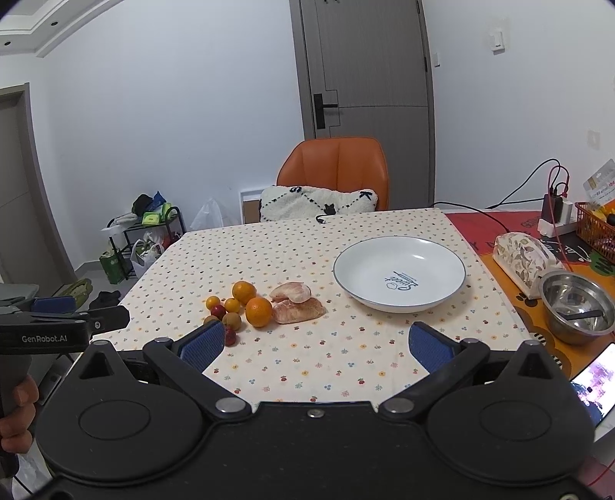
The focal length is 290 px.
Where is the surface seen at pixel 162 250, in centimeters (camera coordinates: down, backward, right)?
(-2.4, -171.2, -101.9)

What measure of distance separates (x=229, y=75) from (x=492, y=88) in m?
1.54

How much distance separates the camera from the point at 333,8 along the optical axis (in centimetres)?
132.6

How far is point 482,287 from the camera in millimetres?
399

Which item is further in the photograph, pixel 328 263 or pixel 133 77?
pixel 133 77

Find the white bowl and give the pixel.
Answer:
(399,274)

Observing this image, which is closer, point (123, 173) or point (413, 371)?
point (413, 371)

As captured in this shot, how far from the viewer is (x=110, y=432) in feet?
0.12

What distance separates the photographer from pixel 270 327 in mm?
390

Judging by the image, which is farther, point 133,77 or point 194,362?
point 133,77

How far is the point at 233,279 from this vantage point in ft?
1.69

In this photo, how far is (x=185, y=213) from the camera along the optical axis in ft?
6.56

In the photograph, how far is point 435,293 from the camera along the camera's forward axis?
15.67 inches

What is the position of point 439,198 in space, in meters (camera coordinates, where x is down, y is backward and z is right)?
(-0.378, -1.792, 0.839)

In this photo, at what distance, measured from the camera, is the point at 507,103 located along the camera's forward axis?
855 mm

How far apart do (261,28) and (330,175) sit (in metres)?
1.23

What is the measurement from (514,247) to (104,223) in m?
2.75

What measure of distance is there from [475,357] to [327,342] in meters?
0.29
